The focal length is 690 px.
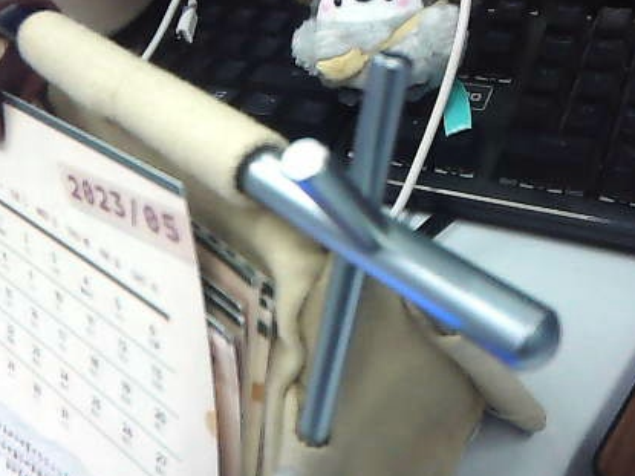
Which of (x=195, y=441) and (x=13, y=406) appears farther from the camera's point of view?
(x=13, y=406)

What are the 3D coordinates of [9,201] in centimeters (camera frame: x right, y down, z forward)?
(-7.2, -0.9, 16.4)

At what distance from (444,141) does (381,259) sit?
193 mm

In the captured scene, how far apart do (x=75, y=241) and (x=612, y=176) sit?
0.605ft

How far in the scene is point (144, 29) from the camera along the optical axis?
0.350 metres

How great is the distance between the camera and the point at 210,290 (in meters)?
0.120

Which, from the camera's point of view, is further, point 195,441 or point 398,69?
point 195,441

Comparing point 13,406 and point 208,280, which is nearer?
point 208,280

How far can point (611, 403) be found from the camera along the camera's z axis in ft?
0.732

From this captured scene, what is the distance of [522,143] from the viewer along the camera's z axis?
259 mm

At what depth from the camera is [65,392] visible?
0.166 metres

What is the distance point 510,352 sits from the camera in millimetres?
76

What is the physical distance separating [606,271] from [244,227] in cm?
19.2

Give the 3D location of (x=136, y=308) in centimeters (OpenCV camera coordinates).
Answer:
(-3.5, 1.3, 13.4)

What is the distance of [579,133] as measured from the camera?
25.8 cm

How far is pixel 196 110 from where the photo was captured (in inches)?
4.19

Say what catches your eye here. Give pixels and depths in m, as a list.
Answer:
- keyboard (589,120): 0.258 m

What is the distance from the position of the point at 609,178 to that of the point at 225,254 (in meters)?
0.177
